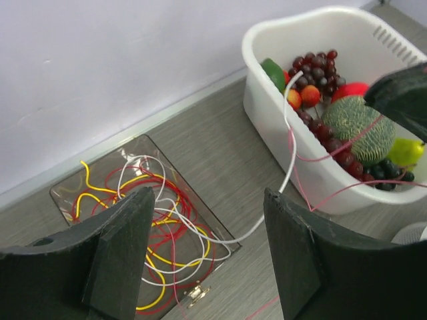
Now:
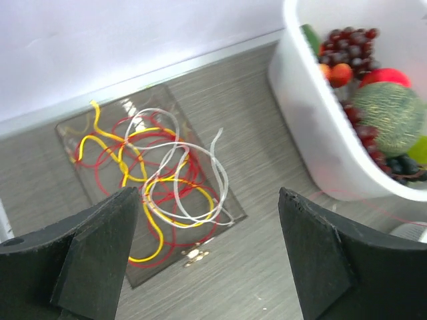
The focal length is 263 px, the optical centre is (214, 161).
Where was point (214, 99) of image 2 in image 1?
[197, 139]
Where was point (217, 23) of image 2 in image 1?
[188, 71]
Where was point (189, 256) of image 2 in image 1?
[192, 296]
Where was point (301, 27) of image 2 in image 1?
[261, 61]
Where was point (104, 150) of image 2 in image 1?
[98, 204]
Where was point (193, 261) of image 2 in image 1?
[196, 301]
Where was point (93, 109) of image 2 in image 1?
[84, 168]
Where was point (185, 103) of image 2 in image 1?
[170, 146]
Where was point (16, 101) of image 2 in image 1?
[12, 173]
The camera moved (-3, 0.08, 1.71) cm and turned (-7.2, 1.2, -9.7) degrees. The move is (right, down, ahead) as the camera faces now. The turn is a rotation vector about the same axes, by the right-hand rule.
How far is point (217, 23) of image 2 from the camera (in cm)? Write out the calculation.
Match in image 1: (188, 71)
Lens distortion: small
Corrected for the turn = (188, 71) rotated by (7.2, -1.2, 9.7) degrees = (200, 28)
Disparity in x = 200 - 217 = -17 px
Pixels from centre = 200 - 214 = -14 px
Depth = (focal length * move right - pixels from centre * move ahead) / disparity = (263 * (-3) - (-14) * 1.71) / (-17) = (-789 - (-23.94)) / (-17) = -765.06 / (-17) = 45.0 cm
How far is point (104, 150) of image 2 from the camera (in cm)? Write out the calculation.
Match in image 1: (98, 204)
Lens distortion: small
Corrected for the turn = (98, 204) rotated by (7.2, -1.2, 9.7) degrees = (89, 150)
Disparity in x = 89 - 104 = -15 px
Pixels from centre = 89 - 214 = -125 px
Depth = (focal length * move right - pixels from centre * move ahead) / disparity = (263 * (-3) - (-125) * 1.71) / (-15) = (-789 - (-213.75)) / (-15) = -575.25 / (-15) = 38.4 cm
